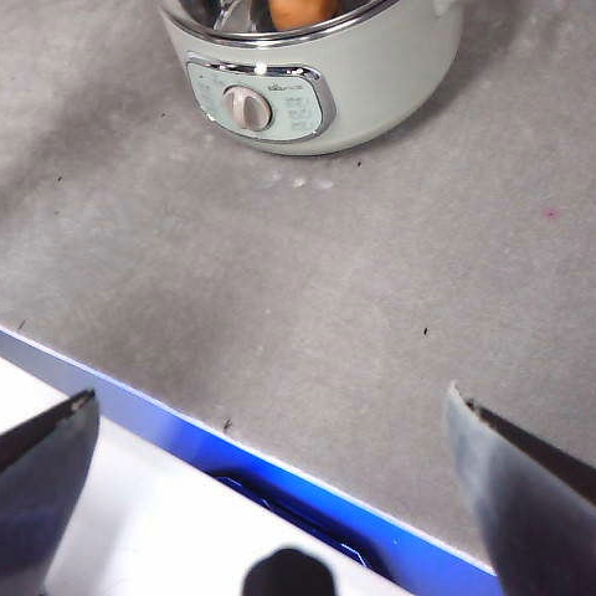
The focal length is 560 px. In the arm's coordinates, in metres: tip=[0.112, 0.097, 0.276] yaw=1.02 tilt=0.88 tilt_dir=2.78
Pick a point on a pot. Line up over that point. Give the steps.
Pot: at (370, 73)
Where the gripper would land: (367, 523)
Gap right in the image ≈ 0.028 m
Gap up in the image ≈ 0.289 m
Image right, in the arm's axes = (cos(yaw), sin(yaw)) = (cos(1.02), sin(1.02)) = (0.523, 0.852)
Image up, in the arm's axes = (-sin(yaw), cos(yaw)) = (-0.852, 0.523)
Move = gap right × image right + gap up × image up = 0.028 × (0.523, 0.852) + 0.289 × (-0.852, 0.523) = (-0.232, 0.175) m
Goal = tip + move = (0.112, 0.097) + (-0.232, 0.175) = (-0.120, 0.272) m
Length of the move = √((-0.232)² + 0.175²) = 0.291 m
Lined up to begin with (within 0.02 m)? 0.291 ≥ 0.02, so no
